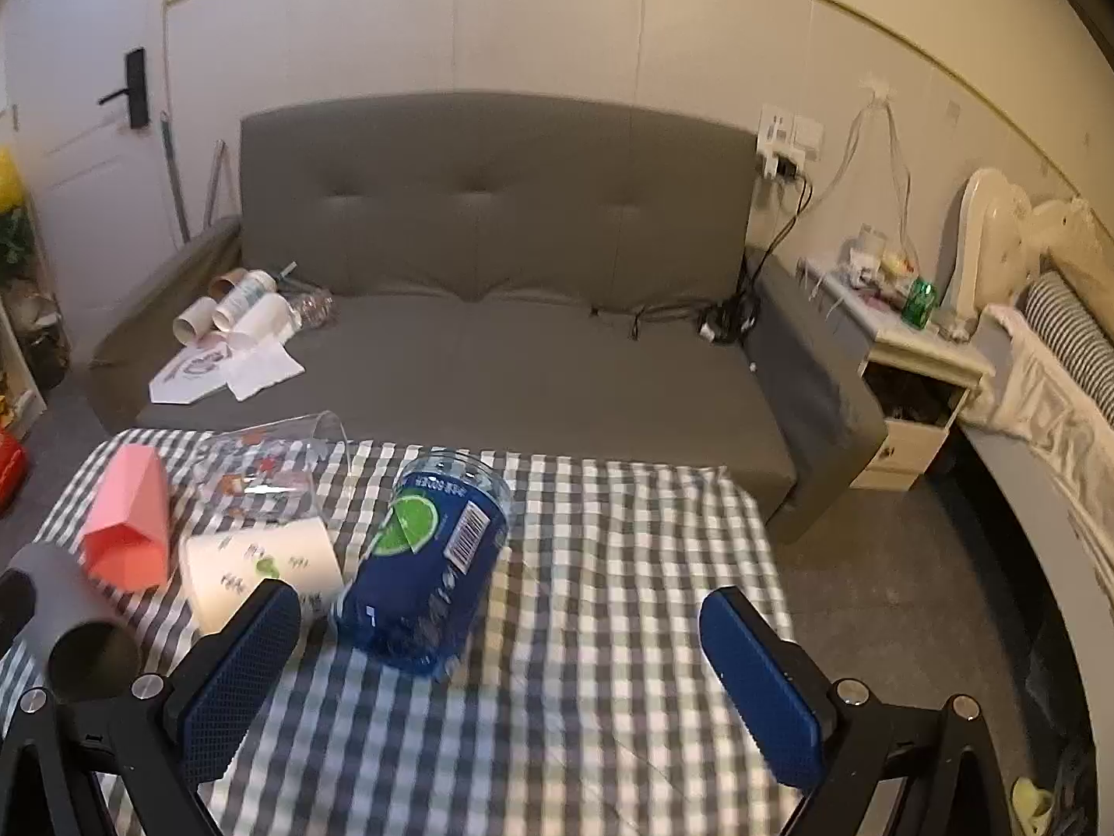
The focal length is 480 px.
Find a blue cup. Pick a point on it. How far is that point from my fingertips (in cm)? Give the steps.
Where the fingertips would meet: at (508, 580), depth ≈ 12.9 cm
Blue cup: at (424, 562), depth ≈ 21.5 cm
Forward = object depth - fingertip depth = 21.5 - 12.9 = 8.6 cm
Right of the fingertips ≈ -3.8 cm
Down from the fingertips ≈ 1.6 cm
Straight-line distance = sqrt(forward^2 + right^2 + down^2) = sqrt(8.6^2 + (-3.8)^2 + 1.6^2) = 9.5 cm
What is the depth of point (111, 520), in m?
0.22
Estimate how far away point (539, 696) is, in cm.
22.9
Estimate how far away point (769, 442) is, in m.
0.71
